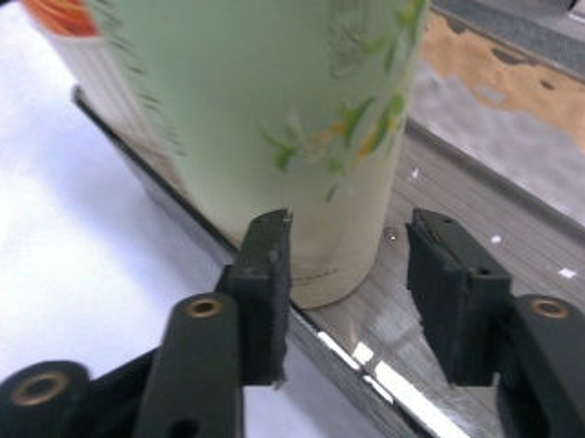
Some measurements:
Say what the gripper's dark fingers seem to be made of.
They seem to be made of black plastic with metal-lined screw holes.
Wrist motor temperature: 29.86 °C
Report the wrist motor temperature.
29.86 °C
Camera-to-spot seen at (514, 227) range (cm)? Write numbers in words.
Twenty centimetres
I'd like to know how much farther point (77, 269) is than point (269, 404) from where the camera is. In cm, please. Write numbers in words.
Five centimetres
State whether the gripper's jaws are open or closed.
Open
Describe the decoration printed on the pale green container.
Green leaves and yellow-orange flowers
